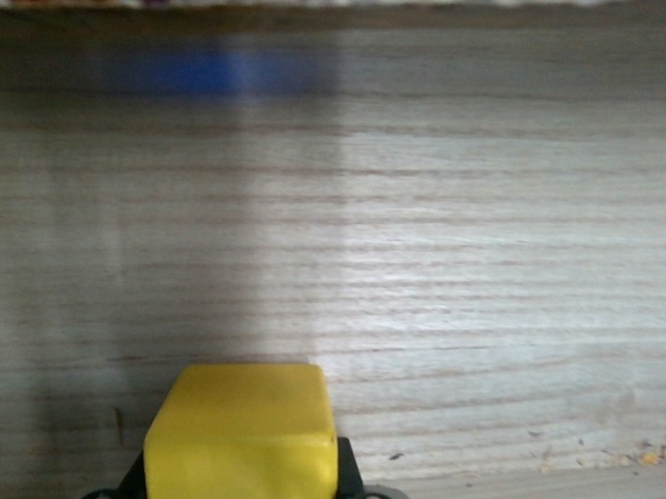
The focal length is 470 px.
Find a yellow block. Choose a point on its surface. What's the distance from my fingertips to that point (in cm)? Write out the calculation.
Where the fingertips would meet: pixel (253, 463), depth ≈ 16.4 cm
Yellow block: pixel (241, 445), depth ≈ 11.9 cm
Forward = object depth - fingertip depth = 11.9 - 16.4 = -4.5 cm
Right of the fingertips ≈ 0.0 cm
Down from the fingertips ≈ -2.1 cm
Distance = √(forward² + right² + down²) = √((-4.5)² + 0.0² + (-2.1)²) = 5.0 cm
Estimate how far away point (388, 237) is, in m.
0.166
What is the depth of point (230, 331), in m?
0.168
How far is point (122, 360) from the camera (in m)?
0.168
